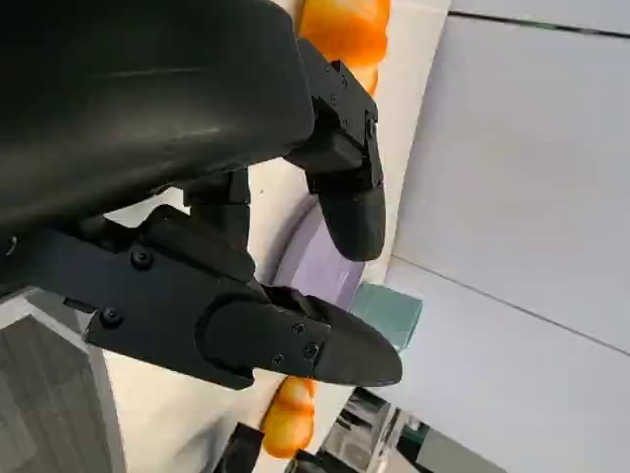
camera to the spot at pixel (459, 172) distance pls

627mm

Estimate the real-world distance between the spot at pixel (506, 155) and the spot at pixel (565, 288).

226mm

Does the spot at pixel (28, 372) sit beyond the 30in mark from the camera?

Yes

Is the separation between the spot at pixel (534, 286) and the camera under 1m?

Yes

